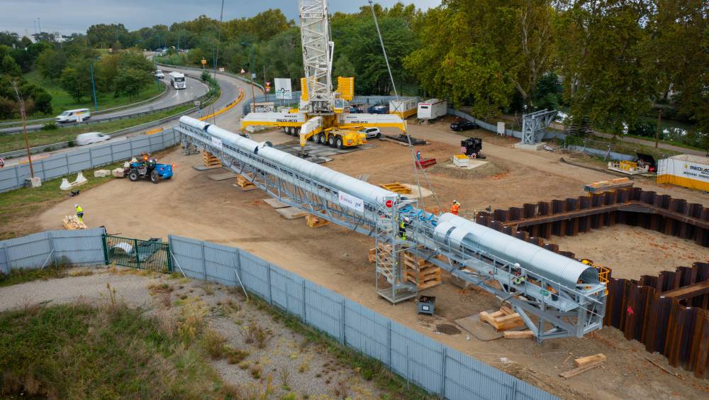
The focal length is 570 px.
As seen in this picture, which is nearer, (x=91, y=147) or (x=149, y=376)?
(x=149, y=376)

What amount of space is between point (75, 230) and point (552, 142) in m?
43.0

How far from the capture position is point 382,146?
55.0m

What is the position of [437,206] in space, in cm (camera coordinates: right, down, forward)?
(532, 39, 3669)

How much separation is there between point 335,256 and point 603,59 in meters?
34.3

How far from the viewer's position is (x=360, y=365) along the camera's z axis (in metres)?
18.6

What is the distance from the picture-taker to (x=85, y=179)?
140 feet

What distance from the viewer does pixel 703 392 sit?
17.6 metres

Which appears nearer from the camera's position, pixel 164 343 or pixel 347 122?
pixel 164 343

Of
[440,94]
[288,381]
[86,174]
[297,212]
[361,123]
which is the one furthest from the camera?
[440,94]

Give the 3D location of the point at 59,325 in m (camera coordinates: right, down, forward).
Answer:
(-10.97, 4.68, 21.33)

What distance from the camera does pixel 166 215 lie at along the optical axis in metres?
35.5

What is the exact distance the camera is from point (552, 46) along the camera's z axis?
59.5 metres

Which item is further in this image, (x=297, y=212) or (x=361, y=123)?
(x=361, y=123)

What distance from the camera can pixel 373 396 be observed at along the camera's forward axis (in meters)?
17.0

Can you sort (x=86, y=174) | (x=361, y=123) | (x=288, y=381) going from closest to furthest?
(x=288, y=381) < (x=86, y=174) < (x=361, y=123)

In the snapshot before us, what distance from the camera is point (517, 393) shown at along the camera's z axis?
14805 millimetres

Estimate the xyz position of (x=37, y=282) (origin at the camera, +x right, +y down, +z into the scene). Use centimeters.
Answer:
(-1422, 371, 2578)

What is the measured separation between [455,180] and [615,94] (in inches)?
709

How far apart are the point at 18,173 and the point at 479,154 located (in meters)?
36.1

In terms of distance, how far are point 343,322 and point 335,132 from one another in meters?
35.5

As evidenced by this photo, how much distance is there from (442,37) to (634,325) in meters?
51.2

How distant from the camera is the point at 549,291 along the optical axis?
731 inches
